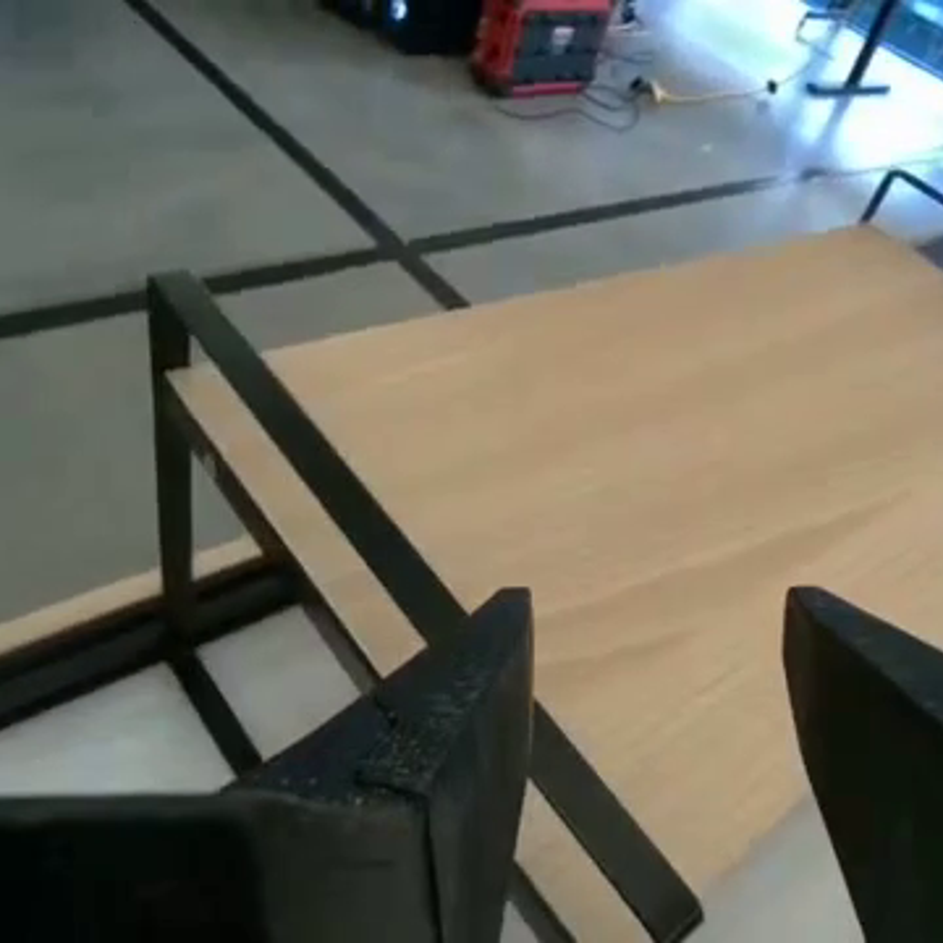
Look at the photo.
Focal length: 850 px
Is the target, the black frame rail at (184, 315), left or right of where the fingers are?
My answer: left.
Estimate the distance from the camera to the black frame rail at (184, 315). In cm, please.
Its depth is about 20.9 cm.
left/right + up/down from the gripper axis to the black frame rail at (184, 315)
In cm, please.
Shift 10.9 cm left and 2.2 cm up.
